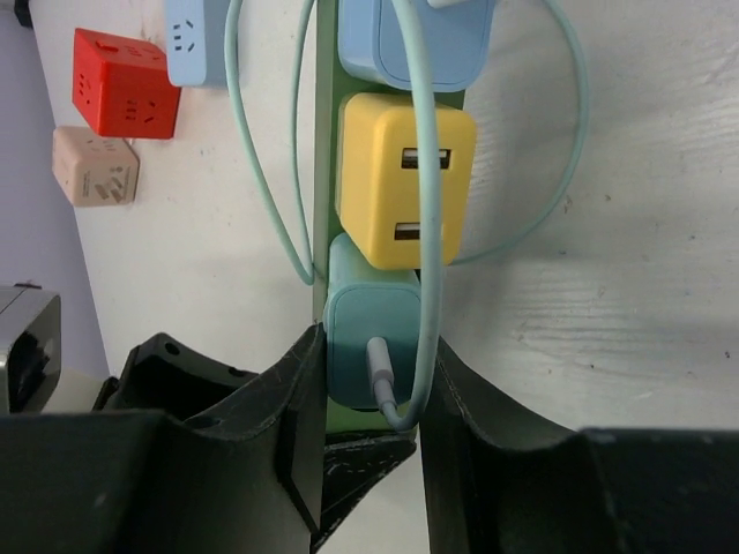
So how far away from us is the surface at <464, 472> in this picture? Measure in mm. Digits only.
74
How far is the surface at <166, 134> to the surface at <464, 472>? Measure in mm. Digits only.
390
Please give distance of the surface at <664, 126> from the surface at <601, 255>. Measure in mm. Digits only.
50
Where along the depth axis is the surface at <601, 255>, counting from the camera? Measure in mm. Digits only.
176
